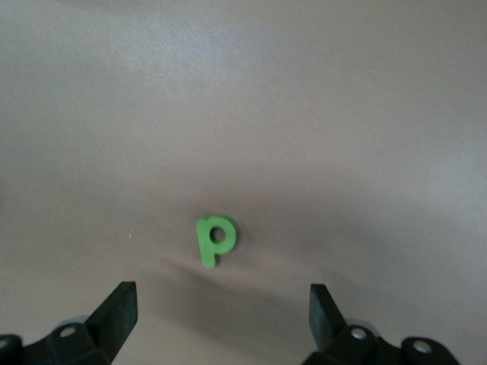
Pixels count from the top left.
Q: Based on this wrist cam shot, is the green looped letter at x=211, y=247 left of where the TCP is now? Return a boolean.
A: True
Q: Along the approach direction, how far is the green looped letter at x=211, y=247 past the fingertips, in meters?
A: 0.024 m or so.
